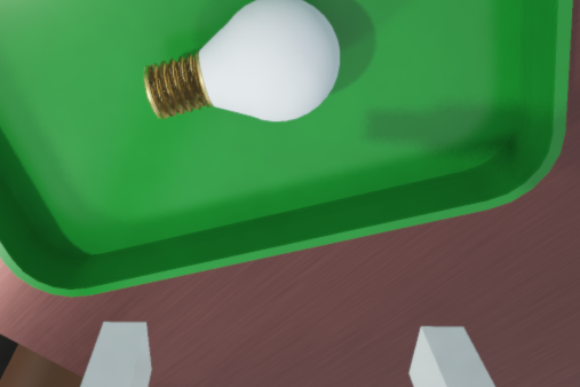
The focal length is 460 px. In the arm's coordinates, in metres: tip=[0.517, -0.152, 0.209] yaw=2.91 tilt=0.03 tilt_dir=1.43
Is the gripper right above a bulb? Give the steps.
Bulb: pixel (253, 65)
Going straight down, the gripper lands at: (263, 111)
Error right in the picture ≈ -0.007 m
Error up in the picture ≈ 0.040 m
Picture right, in the arm's axes = (cos(yaw), sin(yaw)) = (cos(2.91), sin(2.91)) = (-0.973, 0.230)
Picture up, in the arm's axes = (-sin(yaw), cos(yaw)) = (-0.230, -0.973)
Move = error right × picture right + error up × picture up = -0.007 × (-0.973, 0.230) + 0.040 × (-0.230, -0.973) = (-0.002, -0.041) m
New position = tip + move = (0.517, -0.152) + (-0.002, -0.041) = (0.515, -0.193) m
Distance to move = √((-0.002)² + (-0.041)²) = 0.041 m
Lined up (within 0.02 m)? 0.041 ≥ 0.02, so no
